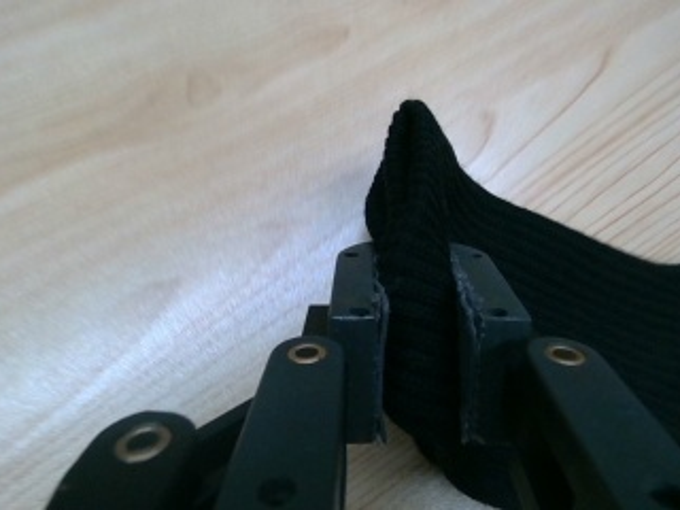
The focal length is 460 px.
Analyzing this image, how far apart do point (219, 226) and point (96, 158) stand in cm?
4.4

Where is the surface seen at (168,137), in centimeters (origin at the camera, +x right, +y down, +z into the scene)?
(-5.3, -3.7, 14.7)

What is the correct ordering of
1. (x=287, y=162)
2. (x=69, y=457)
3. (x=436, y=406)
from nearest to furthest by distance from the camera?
(x=436, y=406), (x=69, y=457), (x=287, y=162)

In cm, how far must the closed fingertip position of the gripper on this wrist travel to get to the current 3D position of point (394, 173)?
2.8

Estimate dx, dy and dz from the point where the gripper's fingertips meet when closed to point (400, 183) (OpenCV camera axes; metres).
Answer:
(-0.001, -0.025, 0.000)

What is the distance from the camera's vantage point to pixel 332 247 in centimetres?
13.5

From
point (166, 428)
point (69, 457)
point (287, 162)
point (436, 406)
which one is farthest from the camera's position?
point (287, 162)

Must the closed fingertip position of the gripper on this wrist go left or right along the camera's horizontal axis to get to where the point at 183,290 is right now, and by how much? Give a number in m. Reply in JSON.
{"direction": "left", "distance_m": 0.058}

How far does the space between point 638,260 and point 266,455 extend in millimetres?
114

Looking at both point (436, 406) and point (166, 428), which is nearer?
point (166, 428)

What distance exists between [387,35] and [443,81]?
2.9 centimetres

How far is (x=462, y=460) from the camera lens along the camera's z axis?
3.60 inches

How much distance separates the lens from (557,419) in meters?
0.06

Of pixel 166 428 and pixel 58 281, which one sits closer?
pixel 166 428

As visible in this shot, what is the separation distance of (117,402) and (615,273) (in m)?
0.13

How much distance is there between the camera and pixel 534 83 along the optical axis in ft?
0.55

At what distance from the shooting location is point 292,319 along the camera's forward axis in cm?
12.6

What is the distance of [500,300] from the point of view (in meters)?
0.08

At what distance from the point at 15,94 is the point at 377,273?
0.443ft

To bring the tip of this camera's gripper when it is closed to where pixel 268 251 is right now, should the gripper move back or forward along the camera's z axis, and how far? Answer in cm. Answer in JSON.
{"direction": "forward", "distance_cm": 2.1}

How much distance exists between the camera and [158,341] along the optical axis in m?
0.12

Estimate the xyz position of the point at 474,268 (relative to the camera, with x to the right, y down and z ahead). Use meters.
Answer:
(0.027, 0.003, 0.092)

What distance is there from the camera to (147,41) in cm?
16.3

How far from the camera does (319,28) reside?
170mm

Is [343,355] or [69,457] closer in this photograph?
[343,355]

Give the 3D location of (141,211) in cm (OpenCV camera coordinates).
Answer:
(-5.7, -1.3, 13.6)

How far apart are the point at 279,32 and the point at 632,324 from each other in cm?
14.8
